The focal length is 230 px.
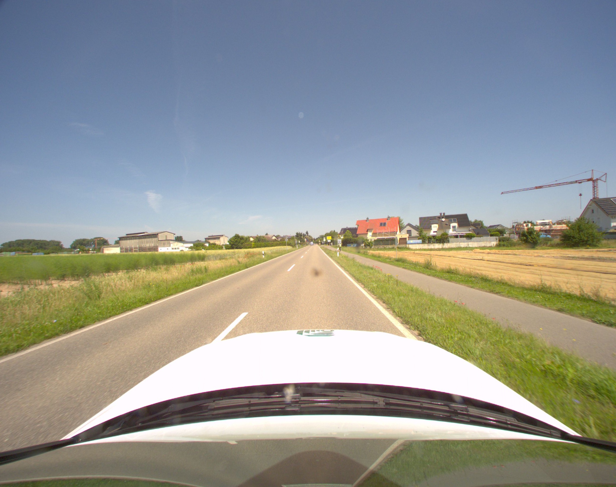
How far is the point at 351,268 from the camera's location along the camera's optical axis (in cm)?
1163

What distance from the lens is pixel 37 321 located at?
200 inches

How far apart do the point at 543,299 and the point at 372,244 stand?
219ft

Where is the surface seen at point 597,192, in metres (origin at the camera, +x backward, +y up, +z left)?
(-76.10, 16.11, -94.28)

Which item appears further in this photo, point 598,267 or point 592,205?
point 592,205

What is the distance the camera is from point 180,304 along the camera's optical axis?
20.5 feet

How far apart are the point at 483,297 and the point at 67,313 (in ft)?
38.2

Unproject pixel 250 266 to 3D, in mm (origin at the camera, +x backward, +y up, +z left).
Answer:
(-16944, -1793, 4536)

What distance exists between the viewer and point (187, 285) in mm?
8966

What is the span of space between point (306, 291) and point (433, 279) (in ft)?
24.4

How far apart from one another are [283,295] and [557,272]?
62.3ft

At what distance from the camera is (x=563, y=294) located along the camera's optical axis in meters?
7.32

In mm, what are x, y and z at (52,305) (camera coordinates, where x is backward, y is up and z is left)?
(-6712, -1823, 7560)

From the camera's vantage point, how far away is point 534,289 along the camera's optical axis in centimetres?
836

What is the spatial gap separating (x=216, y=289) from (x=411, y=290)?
22.0 ft

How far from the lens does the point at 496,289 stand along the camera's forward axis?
8.46 meters

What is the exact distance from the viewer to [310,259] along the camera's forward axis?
21414mm

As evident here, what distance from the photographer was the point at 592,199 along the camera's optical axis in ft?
211

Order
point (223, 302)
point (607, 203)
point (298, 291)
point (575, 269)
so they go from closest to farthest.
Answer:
point (223, 302) < point (298, 291) < point (575, 269) < point (607, 203)

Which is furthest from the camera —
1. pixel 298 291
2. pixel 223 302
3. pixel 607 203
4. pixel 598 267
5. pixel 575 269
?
pixel 607 203

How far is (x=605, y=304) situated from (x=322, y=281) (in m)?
8.01

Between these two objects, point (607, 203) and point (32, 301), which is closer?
point (32, 301)

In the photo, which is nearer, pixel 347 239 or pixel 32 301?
pixel 32 301
